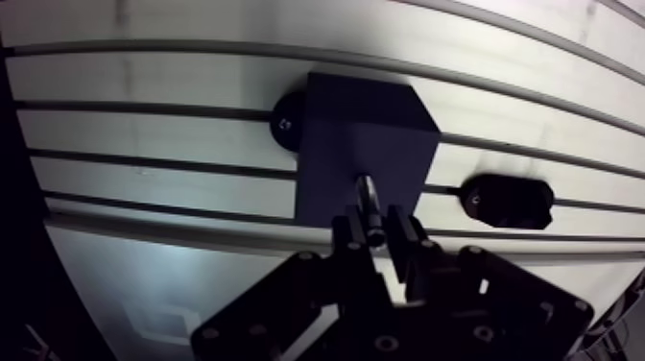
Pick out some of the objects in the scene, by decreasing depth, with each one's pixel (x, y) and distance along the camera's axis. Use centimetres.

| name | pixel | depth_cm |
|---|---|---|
| black plastic part | [498, 201] | 28.6 |
| black plastic part | [287, 117] | 24.9 |
| dark blue box | [353, 127] | 18.9 |

